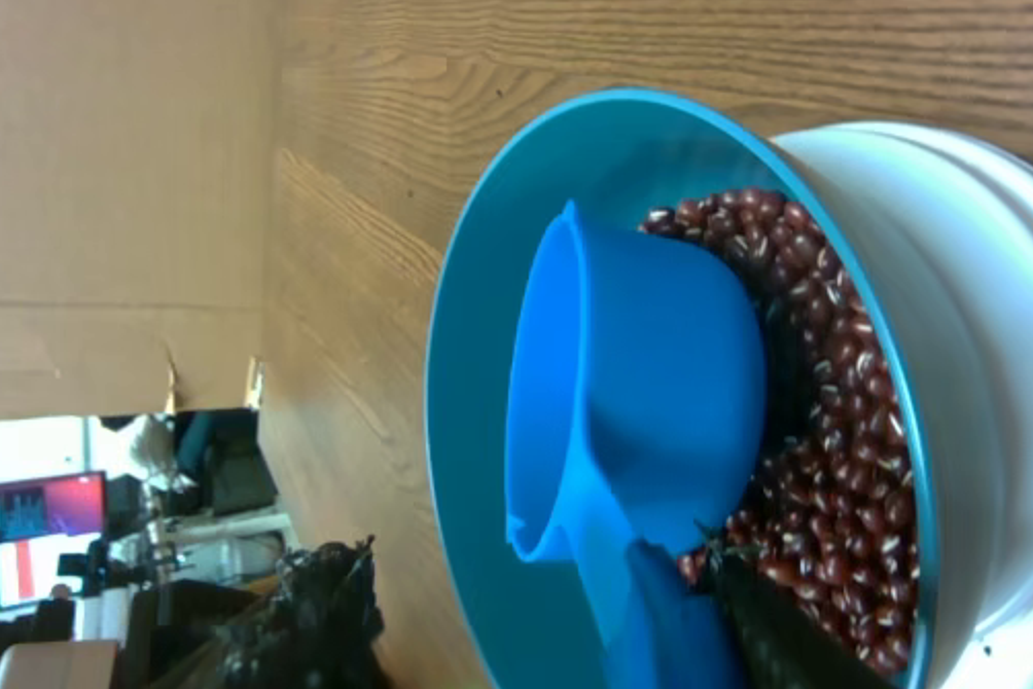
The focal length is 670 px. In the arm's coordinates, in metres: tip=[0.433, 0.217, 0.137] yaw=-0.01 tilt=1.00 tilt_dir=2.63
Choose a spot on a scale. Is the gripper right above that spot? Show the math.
Scale: at (1031, 266)
Spot straight below the gripper: (866, 491)
Offset right in the image ≈ 0.027 m
Offset up in the image ≈ 0.049 m
Image right, in the arm's axes = (cos(yaw), sin(yaw)) = (cos(-0.01), sin(-0.01)) = (1.000, -0.010)
Image up, in the arm's axes = (-sin(yaw), cos(yaw)) = (0.010, 1.000)
Move = offset right × image right + offset up × image up = 0.027 × (1.000, -0.010) + 0.049 × (0.010, 1.000) = (0.027, 0.049) m
New position = tip + move = (0.433, 0.217) + (0.027, 0.049) = (0.460, 0.266) m
Length of the move = √(0.027² + 0.049²) = 0.056 m
Lined up (within 0.02 m)? 0.056 ≥ 0.02, so no
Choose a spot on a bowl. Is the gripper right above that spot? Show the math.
Bowl: at (630, 149)
Spot straight below the gripper: (866, 491)
Offset right in the image ≈ -0.050 m
Offset up in the image ≈ 0.083 m
Image right, in the arm's axes = (cos(yaw), sin(yaw)) = (cos(-0.01), sin(-0.01)) = (1.000, -0.010)
Image up, in the arm's axes = (-sin(yaw), cos(yaw)) = (0.010, 1.000)
Move = offset right × image right + offset up × image up = -0.050 × (1.000, -0.010) + 0.083 × (0.010, 1.000) = (-0.049, 0.084) m
New position = tip + move = (0.433, 0.217) + (-0.049, 0.084) = (0.384, 0.301) m
Length of the move = √((-0.049)² + 0.084²) = 0.097 m
Lined up (within 0.02 m)? 0.097 ≥ 0.02, so no
